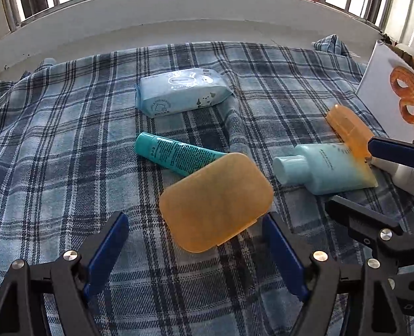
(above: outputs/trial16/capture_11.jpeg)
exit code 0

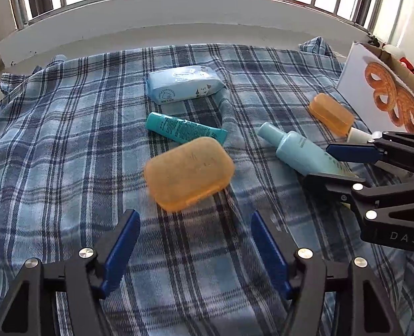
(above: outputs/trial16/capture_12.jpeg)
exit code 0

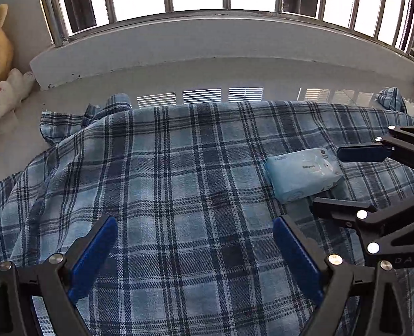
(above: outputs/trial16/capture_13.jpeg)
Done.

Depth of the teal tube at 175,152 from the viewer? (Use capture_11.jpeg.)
About 5.3 inches
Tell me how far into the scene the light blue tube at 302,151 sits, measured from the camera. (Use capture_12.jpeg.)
About 6.1 inches
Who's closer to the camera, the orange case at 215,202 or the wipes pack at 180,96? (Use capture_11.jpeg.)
The orange case
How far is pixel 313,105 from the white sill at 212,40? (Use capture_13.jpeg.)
About 9.0 inches
